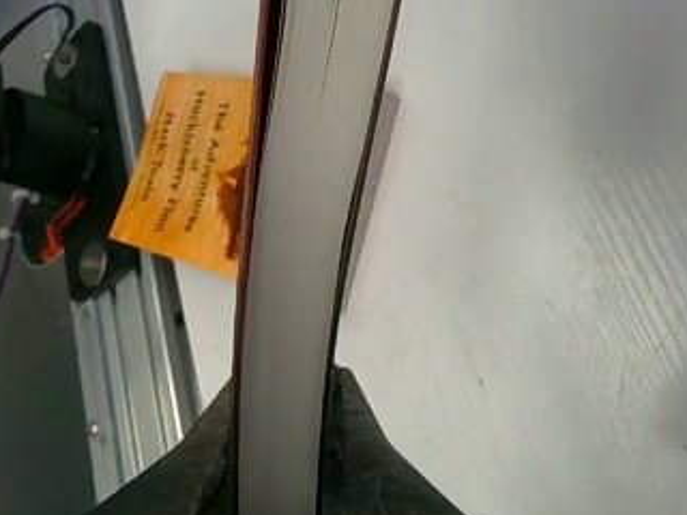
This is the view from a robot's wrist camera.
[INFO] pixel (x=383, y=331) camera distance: 38.5 centimetres
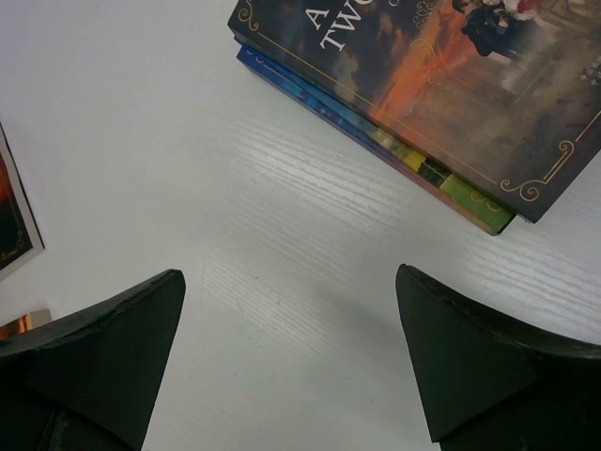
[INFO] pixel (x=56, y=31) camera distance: 35.3 centimetres
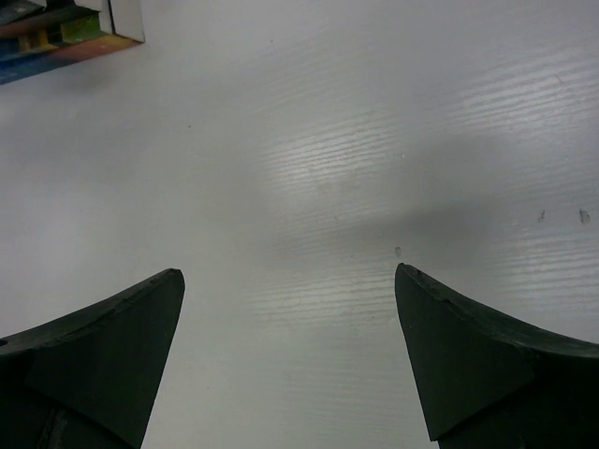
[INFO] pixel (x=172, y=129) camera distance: 27.0 centimetres
